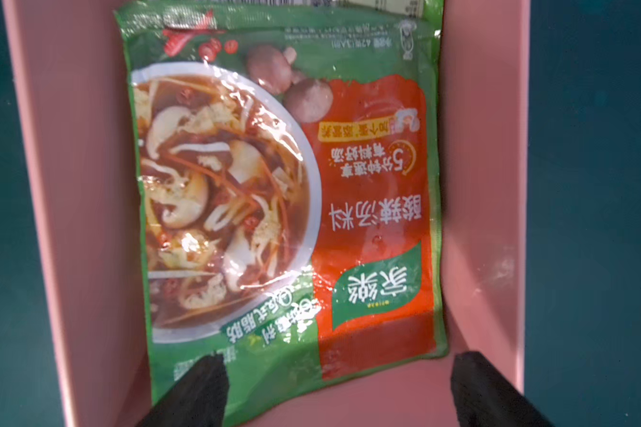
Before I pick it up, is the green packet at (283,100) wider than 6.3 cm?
yep

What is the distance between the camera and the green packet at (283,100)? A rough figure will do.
14 cm

